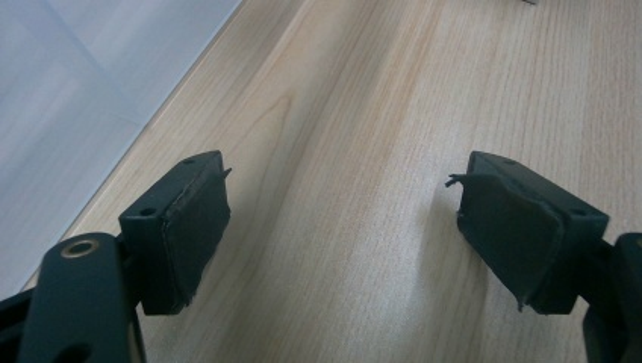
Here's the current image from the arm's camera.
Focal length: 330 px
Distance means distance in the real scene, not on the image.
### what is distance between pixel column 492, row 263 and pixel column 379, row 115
Around 65 mm.

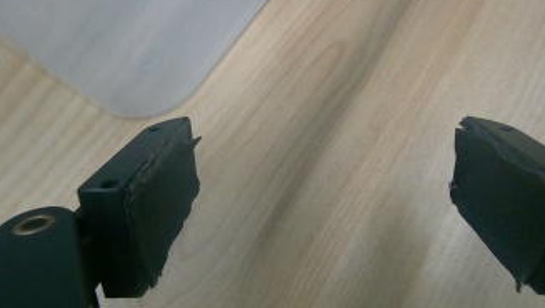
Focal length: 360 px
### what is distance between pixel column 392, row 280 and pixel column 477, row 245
Around 32 mm.

